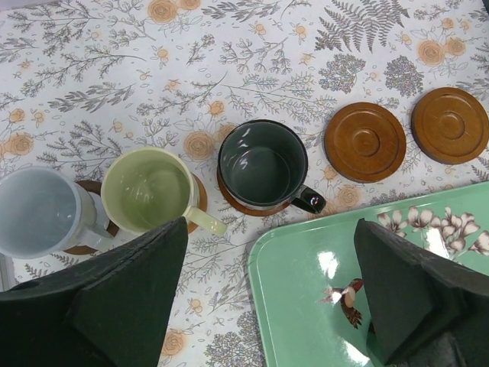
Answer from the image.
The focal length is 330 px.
Looking down from my wrist, is the tan coaster seen at <364, 143> off to my left? Answer: No.
How far forward is the end coaster seen at <450, 121>, measured from the fingertips along where the gripper points? In mm, please. Just the number. Answer: 279
How far apart are the jaw tips and the green tray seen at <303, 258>? In mm, please. Just the number. Answer: 272
From the wrist camera view, is the end coaster seen at <450, 121> on the gripper's left side? Answer: No.
Report the distance the tan coaster seen at <364, 143> lies ahead of the fingertips along the gripper's heading. In mm, please. Just the number. Answer: 245
